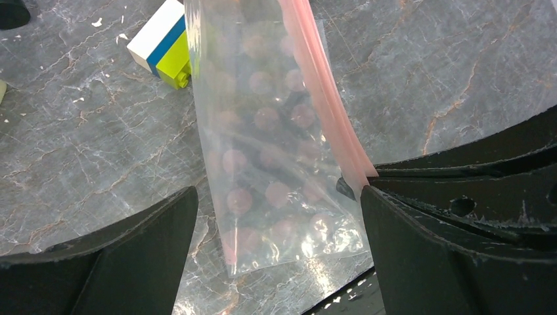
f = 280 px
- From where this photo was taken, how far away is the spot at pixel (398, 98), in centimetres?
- 34.5 cm.
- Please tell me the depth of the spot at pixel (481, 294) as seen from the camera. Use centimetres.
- 6.1 cm.
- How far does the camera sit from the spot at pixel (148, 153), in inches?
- 10.6 in.
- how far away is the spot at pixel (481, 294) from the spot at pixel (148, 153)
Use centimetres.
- 27.3 cm.
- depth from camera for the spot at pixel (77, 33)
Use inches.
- 10.4 in.
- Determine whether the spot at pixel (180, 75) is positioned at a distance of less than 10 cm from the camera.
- No.
